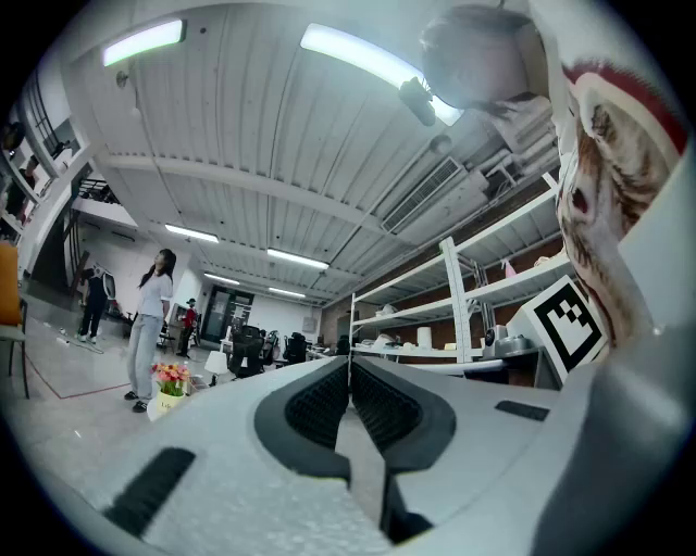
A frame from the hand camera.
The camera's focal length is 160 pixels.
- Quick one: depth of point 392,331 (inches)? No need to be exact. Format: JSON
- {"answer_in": 112}
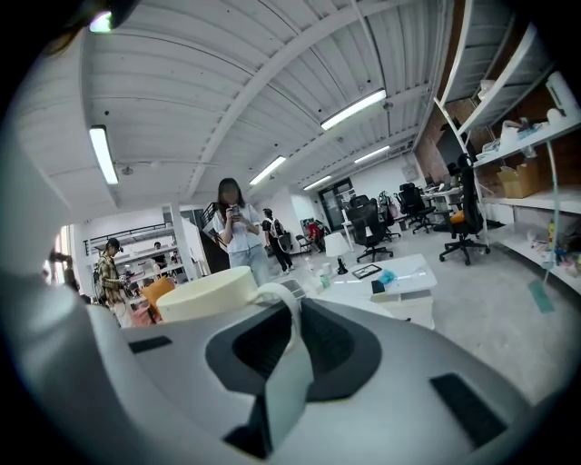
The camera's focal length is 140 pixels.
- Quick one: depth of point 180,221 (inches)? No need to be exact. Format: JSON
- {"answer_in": 118}
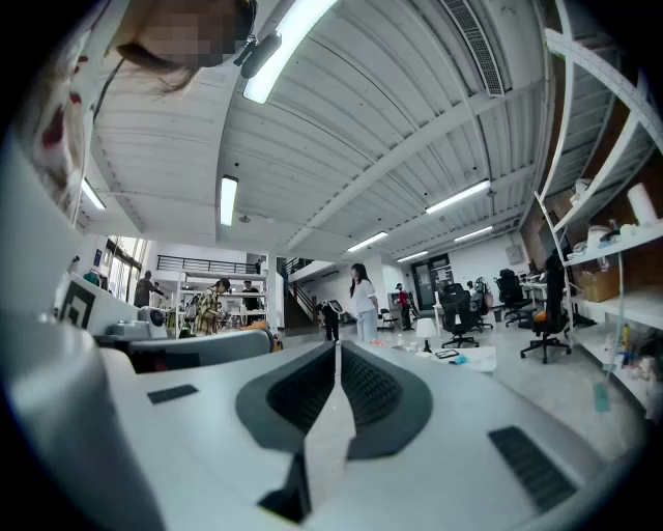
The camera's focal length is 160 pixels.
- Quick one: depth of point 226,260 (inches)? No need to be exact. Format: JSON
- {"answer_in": 320}
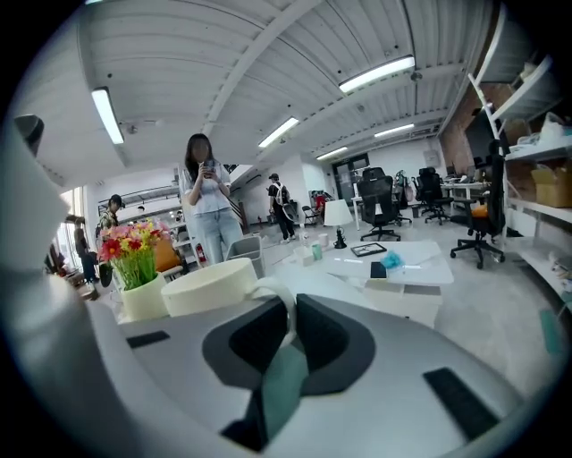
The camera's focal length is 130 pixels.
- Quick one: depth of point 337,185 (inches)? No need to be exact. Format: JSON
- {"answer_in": 225}
